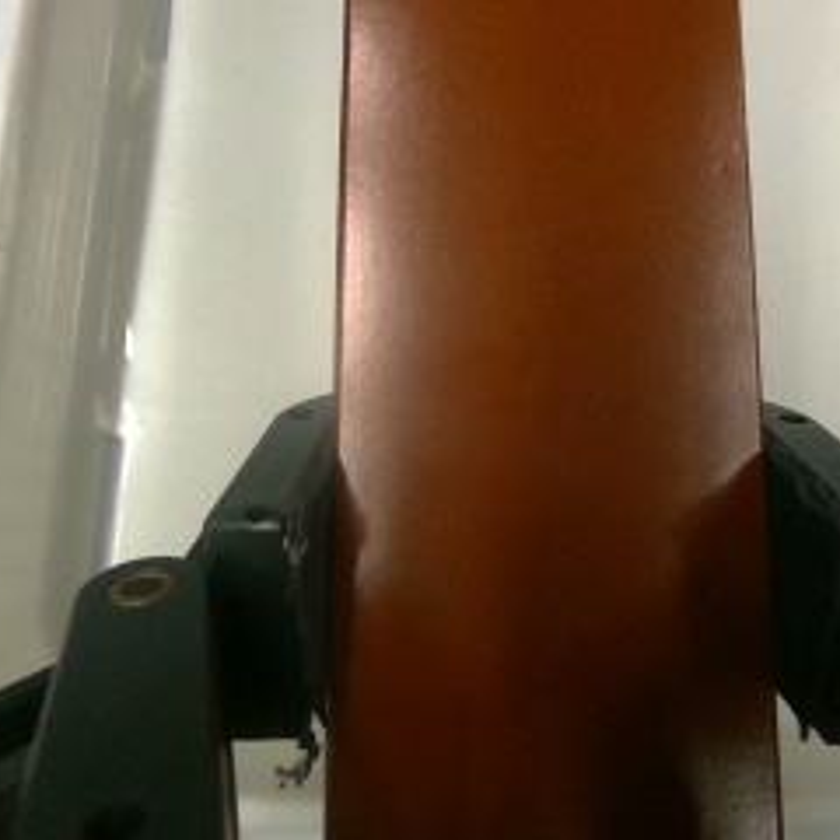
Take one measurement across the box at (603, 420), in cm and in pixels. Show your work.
Real span ≈ 4.3 cm
Opposite edges: (341, 420), (757, 420)
Span in the image = 757 − 341 = 416 px
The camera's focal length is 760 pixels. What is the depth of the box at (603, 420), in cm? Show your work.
Depth = focal length × real span ÷ span in the image = 760 × 4.3 ÷ 416 = 7.9 cm
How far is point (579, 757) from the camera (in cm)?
7.2
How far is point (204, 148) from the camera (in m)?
0.162
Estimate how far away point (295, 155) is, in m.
0.165
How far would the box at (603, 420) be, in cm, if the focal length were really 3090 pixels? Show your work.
Depth = focal length × real span ÷ span in the image = 3090 × 4.3 ÷ 416 = 31.9 cm
